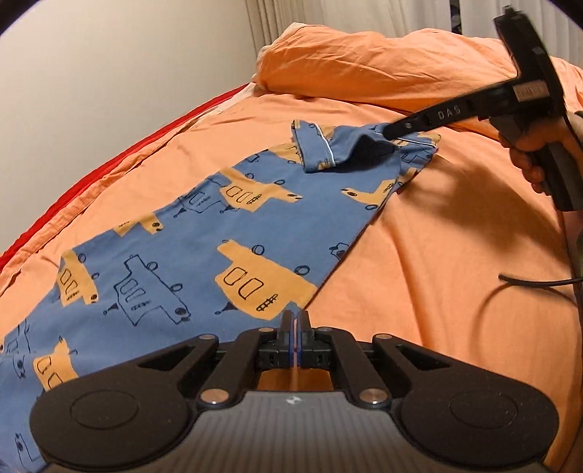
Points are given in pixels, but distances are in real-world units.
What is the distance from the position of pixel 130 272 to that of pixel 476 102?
30.2cm

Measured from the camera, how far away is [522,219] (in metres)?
0.200

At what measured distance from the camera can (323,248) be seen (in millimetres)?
196

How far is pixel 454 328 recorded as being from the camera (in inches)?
5.68

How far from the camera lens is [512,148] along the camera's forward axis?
17.9cm

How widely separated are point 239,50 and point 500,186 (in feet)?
7.561

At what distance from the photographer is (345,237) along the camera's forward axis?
20.3 centimetres

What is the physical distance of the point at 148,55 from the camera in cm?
108.5

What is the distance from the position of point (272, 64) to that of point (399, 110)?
1.037ft

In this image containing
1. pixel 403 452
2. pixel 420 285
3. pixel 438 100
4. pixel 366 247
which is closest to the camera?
pixel 403 452

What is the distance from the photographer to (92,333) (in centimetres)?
15.3

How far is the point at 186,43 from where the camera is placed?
1.275m

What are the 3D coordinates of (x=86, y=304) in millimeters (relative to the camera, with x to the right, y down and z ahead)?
(-178, 42, 176)

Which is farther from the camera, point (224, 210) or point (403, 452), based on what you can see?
point (224, 210)

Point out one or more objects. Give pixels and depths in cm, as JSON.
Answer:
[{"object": "bed", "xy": [448, 254], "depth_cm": 18.6}]

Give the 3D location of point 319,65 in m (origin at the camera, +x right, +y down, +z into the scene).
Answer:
(0.046, -0.375, 0.441)

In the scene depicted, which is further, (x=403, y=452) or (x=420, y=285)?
(x=420, y=285)

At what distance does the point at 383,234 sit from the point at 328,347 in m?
0.136
